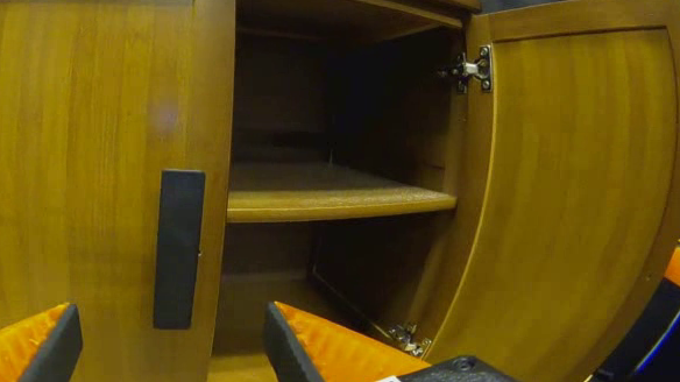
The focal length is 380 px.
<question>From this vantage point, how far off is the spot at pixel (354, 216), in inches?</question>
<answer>Approximately 14.5 in.</answer>
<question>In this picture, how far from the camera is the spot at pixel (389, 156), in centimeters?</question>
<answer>55.0 cm from the camera.</answer>
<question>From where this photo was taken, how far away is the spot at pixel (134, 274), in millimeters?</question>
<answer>258 mm, roughly.</answer>
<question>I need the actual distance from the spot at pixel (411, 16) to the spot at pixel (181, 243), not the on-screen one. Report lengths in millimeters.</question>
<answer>Just about 329 mm.</answer>
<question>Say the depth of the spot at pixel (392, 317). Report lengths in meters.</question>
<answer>Maybe 0.535 m.</answer>
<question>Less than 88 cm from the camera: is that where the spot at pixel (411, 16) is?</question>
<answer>yes</answer>
